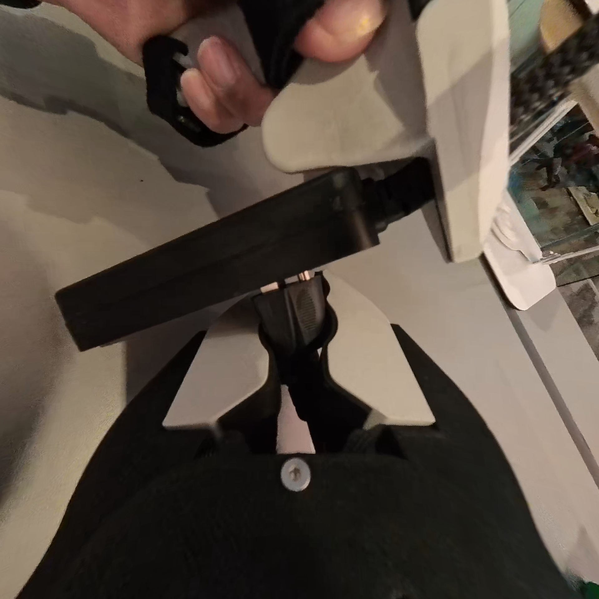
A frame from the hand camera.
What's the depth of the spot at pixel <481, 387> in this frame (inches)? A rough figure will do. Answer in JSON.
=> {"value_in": 9}
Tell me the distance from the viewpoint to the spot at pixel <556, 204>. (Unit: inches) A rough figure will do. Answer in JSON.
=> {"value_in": 123}
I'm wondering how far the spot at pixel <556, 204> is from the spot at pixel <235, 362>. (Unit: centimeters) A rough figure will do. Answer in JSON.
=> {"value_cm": 459}
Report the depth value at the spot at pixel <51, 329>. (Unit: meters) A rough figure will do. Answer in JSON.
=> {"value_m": 0.11}
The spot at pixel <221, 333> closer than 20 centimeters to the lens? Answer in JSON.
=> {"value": true}
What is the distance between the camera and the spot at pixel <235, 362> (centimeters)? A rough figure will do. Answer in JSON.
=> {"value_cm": 8}
